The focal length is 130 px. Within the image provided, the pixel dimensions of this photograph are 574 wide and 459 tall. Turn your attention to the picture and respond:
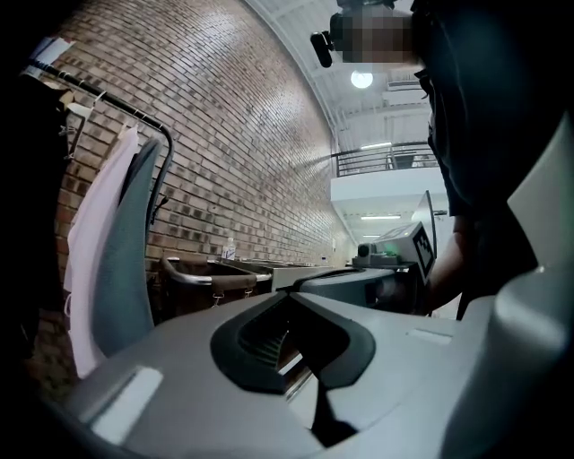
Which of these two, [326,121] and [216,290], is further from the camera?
[326,121]

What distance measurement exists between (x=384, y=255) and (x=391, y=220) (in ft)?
16.288

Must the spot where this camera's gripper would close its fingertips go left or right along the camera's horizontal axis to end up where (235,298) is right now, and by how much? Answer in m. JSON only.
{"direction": "left", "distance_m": 0.164}

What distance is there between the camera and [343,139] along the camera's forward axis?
4.064 m

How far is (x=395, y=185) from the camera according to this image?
2.362 meters

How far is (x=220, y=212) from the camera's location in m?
0.802

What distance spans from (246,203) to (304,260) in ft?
3.940

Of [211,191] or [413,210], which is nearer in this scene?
[211,191]

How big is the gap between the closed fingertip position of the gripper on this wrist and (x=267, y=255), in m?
1.110

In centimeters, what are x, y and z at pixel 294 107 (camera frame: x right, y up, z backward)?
(12.5, 194.1, -173.9)

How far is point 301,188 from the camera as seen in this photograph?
5.906 ft

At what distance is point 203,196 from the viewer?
2.306ft

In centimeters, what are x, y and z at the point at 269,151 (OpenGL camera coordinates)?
(-17.0, 75.2, -122.5)

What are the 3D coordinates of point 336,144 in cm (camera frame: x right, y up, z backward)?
(156.0, 261.0, -370.3)

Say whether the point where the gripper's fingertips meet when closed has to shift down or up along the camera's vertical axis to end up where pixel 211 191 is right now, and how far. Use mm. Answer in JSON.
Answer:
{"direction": "up", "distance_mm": 277}

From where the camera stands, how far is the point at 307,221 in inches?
75.80

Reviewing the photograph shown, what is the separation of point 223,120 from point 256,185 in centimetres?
56.2

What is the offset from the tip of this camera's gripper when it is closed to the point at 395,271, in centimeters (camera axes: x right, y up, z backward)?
(11.6, 0.4, -1.7)

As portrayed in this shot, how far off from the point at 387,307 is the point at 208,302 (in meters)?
0.392

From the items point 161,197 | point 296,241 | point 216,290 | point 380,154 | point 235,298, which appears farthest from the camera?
point 380,154

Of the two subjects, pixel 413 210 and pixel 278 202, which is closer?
pixel 278 202

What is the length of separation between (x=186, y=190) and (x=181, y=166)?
0.138 m

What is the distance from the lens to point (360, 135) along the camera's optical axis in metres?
3.776

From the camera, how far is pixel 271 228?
4.055 feet

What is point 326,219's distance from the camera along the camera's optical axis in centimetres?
273.3

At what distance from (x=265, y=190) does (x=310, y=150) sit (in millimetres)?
1550

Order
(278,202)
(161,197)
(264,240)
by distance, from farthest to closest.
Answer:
(278,202)
(264,240)
(161,197)
